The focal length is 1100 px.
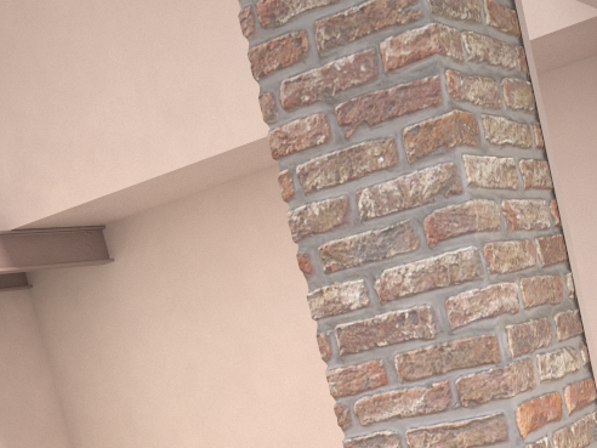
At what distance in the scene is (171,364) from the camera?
639 centimetres

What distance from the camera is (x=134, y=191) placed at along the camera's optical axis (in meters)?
5.72

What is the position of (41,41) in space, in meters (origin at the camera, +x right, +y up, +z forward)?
(-1.22, 0.84, 5.83)

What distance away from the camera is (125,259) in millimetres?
6537

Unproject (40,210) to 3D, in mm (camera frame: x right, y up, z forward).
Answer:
(-1295, 43, 5915)

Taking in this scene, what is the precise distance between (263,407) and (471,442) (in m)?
4.10

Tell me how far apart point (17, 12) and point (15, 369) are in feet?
6.72

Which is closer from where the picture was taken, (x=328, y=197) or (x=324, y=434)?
(x=328, y=197)

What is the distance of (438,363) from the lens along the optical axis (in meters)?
2.06

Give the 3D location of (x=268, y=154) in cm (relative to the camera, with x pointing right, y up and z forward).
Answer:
(-14, 32, 556)

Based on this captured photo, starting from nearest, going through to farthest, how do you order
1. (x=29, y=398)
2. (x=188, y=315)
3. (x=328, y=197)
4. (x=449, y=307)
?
(x=449, y=307) → (x=328, y=197) → (x=188, y=315) → (x=29, y=398)

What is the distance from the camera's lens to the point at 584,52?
4.84 meters

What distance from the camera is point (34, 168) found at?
5.91 m

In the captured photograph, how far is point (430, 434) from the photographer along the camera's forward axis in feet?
6.80

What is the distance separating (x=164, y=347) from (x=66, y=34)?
1737 mm

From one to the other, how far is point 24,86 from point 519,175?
4.12 metres

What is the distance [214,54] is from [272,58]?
10.0 ft

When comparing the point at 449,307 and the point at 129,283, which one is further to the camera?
the point at 129,283

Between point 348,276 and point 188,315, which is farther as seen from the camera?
point 188,315

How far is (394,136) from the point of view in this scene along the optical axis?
210 cm

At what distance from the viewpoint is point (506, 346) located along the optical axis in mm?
2006

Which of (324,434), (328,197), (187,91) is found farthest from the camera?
(324,434)

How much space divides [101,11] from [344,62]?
3.65 meters
